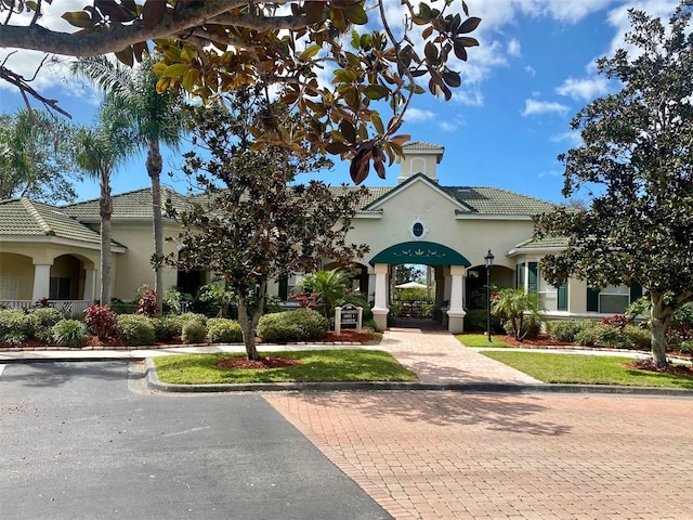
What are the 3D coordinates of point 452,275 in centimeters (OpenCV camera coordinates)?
(459, 68, 2181)

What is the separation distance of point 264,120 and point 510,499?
4.19m

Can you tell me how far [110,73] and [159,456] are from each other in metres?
15.7

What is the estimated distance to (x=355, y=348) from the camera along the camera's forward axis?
50.6 feet

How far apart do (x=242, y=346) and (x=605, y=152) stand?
11.9m

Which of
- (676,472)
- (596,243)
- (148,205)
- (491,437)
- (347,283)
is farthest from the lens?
(148,205)

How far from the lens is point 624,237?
41.8ft

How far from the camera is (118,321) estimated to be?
1523cm

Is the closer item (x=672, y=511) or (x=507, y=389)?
(x=672, y=511)

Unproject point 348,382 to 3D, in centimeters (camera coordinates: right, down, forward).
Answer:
(3, 251, 1026)

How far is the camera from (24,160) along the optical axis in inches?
845

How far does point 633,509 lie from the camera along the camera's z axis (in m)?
4.68

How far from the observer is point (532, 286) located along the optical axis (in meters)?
22.0

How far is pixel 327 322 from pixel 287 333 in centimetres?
198

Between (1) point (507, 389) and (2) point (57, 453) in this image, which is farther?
(1) point (507, 389)

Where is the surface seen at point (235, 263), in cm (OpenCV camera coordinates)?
(-255, 9, 1155)

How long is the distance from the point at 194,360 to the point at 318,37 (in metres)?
9.92

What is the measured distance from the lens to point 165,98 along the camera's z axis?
17.4 metres

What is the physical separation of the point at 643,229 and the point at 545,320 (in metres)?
7.96

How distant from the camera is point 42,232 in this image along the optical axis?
18156 millimetres

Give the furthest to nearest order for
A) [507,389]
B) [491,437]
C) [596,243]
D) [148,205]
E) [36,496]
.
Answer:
[148,205] → [596,243] → [507,389] → [491,437] → [36,496]

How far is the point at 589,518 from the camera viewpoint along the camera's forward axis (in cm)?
446

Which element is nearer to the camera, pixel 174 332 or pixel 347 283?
pixel 174 332
